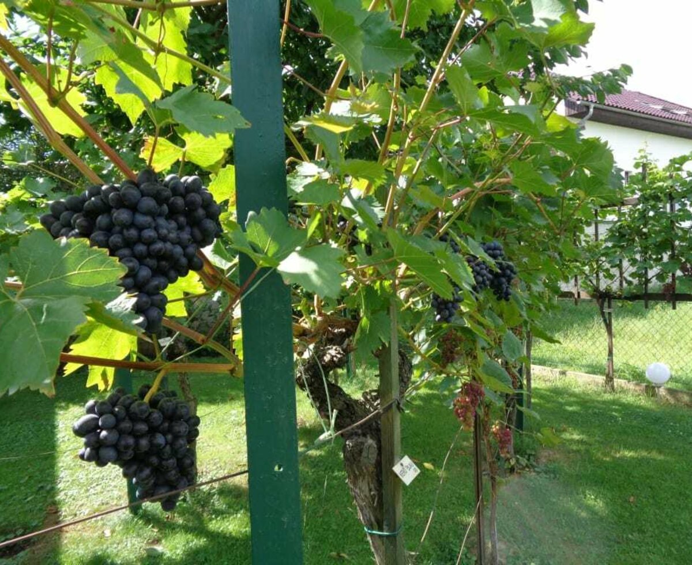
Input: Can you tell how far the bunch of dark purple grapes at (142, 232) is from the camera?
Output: 786mm
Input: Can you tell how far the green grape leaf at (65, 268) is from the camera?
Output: 741mm
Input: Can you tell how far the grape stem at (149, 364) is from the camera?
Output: 940mm
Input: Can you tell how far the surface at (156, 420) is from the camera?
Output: 894mm
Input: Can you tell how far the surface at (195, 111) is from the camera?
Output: 849mm
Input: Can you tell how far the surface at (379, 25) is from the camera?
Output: 918mm
